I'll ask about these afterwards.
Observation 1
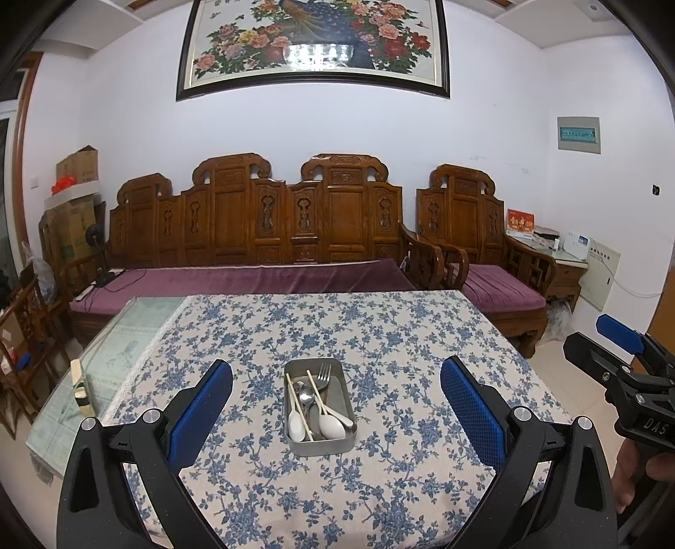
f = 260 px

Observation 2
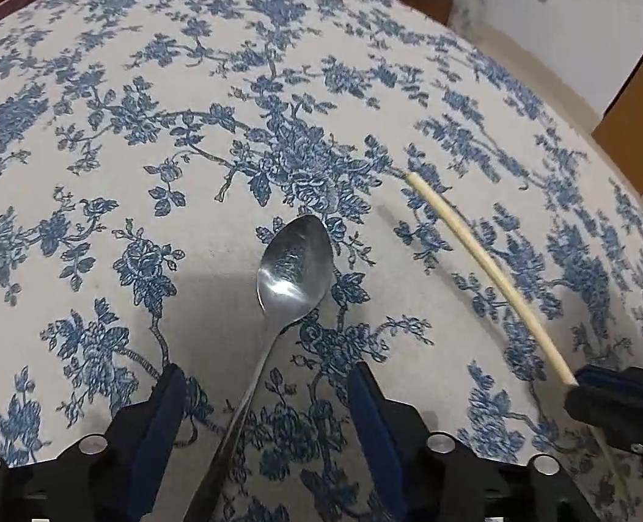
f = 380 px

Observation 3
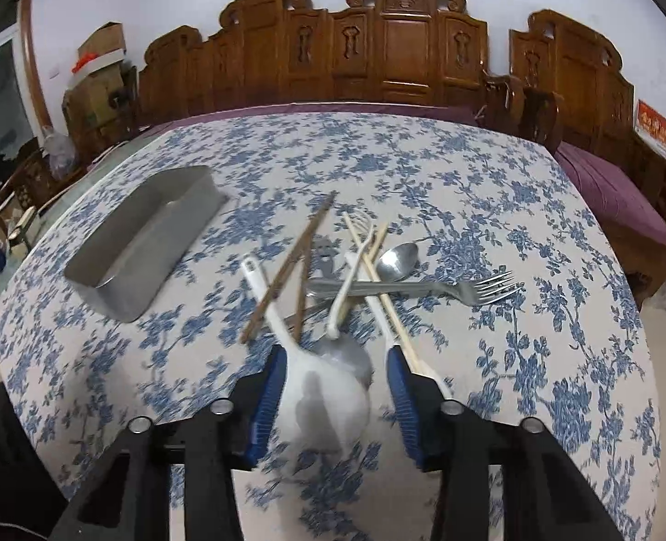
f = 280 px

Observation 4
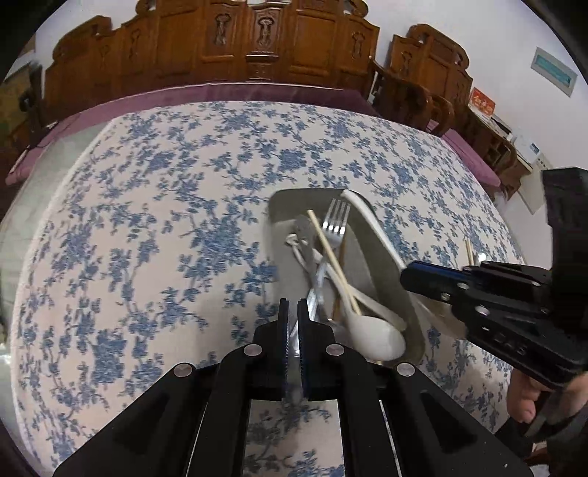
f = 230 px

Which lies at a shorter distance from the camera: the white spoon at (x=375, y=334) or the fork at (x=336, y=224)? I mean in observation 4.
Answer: The white spoon.
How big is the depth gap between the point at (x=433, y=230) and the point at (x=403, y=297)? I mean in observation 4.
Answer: 4.7 inches.
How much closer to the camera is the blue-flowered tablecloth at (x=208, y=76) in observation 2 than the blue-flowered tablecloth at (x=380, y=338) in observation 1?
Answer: 19.2 inches.
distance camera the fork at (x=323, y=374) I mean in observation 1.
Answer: 21.7 inches.
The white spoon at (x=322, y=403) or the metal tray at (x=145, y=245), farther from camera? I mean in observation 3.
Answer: The metal tray.
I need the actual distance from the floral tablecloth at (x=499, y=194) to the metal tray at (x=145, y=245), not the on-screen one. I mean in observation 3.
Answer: 16.5 inches.
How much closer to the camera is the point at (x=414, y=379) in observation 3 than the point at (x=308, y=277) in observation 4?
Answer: 6.1 inches.
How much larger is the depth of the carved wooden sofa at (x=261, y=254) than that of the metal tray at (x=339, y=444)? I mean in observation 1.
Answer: 44.5 inches.
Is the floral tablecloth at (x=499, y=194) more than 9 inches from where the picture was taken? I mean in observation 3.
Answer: Yep.
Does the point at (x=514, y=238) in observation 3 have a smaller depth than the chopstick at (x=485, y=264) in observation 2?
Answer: Nope.
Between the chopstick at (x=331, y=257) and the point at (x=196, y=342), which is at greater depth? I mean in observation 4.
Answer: The chopstick at (x=331, y=257).
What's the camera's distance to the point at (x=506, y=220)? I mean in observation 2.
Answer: 7.6 inches.
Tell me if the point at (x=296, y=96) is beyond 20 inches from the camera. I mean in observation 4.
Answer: Yep.
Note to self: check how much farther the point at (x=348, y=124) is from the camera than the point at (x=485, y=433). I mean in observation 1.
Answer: 50.3 inches.
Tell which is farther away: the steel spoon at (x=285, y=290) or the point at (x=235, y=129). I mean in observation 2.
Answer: The point at (x=235, y=129).
